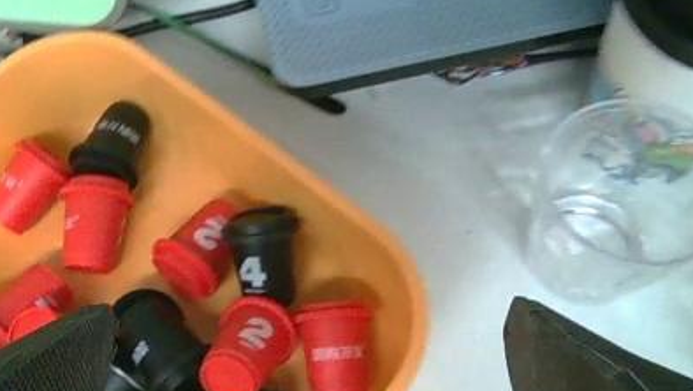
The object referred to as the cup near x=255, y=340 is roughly 5cm long.
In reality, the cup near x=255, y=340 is 3cm wide.
